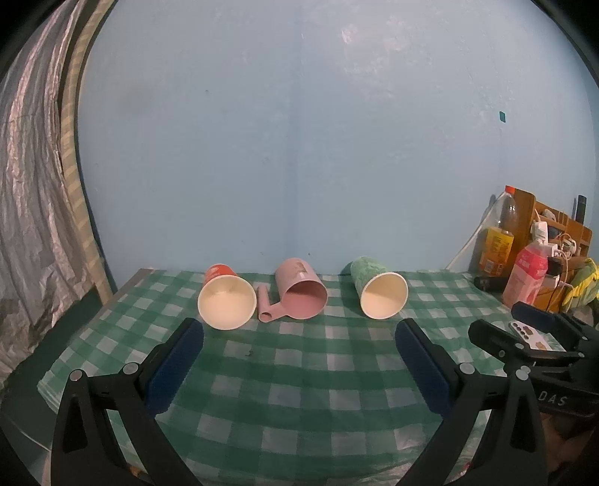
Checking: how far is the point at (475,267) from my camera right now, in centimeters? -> 53.1 cm.
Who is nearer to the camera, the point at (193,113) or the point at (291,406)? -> The point at (291,406).
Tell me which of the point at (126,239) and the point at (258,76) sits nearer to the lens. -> The point at (258,76).
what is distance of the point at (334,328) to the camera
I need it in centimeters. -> 34.9 cm.
